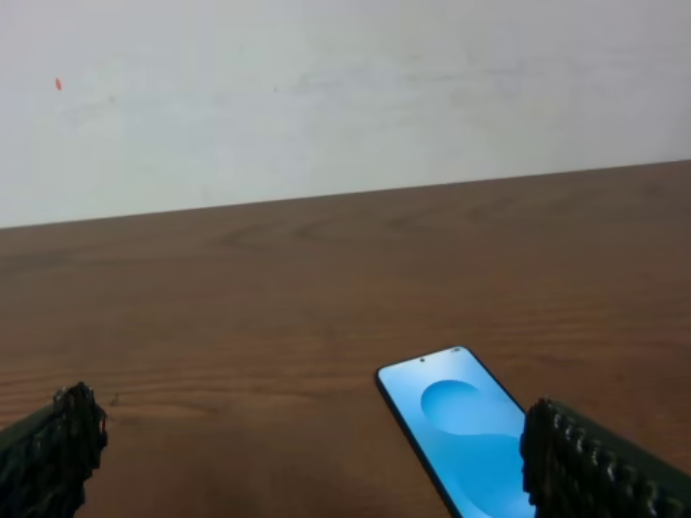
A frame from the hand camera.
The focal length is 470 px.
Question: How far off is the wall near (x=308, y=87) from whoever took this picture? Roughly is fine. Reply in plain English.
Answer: The wall near (x=308, y=87) sits 56 cm from the camera.

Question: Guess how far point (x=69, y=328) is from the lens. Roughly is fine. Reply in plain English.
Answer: Along the camera's viewing axis, point (x=69, y=328) is 39 cm out.

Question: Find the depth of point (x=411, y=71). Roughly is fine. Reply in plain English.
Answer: In camera coordinates, point (x=411, y=71) has a depth of 57 cm.

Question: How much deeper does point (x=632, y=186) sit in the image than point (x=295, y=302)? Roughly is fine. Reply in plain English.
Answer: The depth offset of point (x=632, y=186) relative to point (x=295, y=302) is 21 cm.

